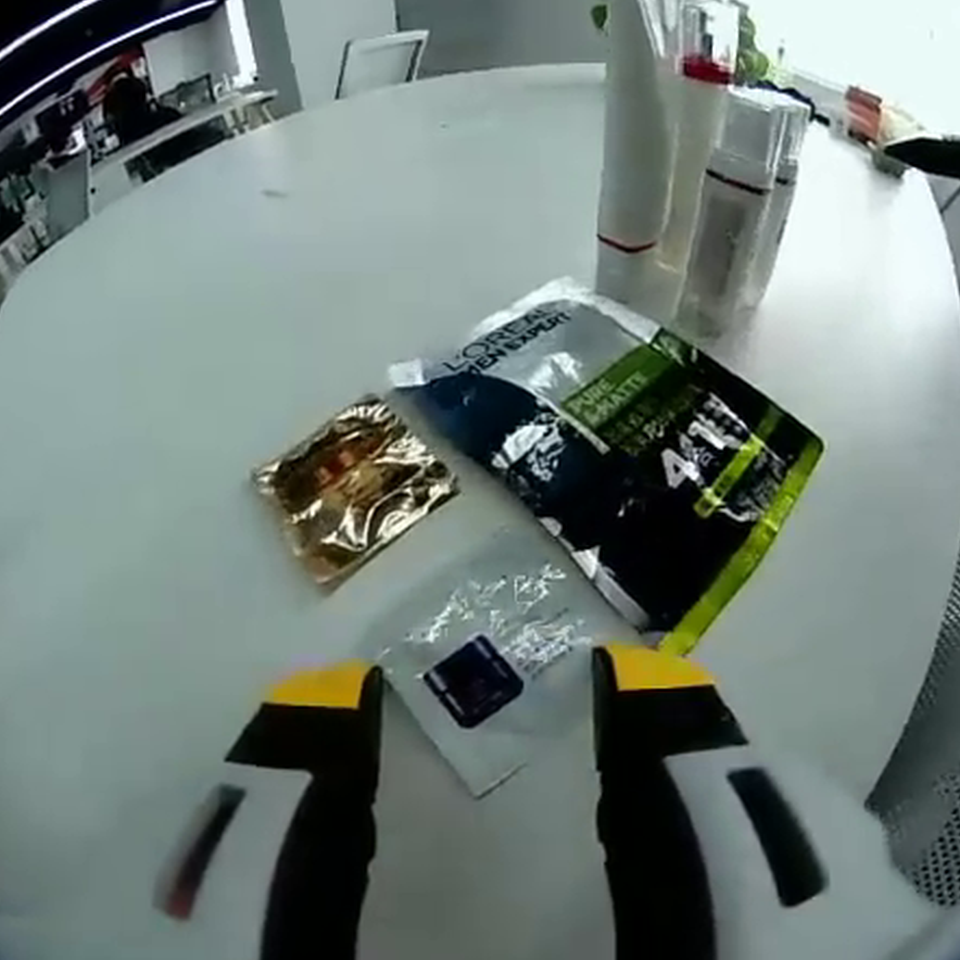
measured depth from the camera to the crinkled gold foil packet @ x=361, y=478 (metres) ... 0.17
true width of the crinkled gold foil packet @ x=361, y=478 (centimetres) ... 6
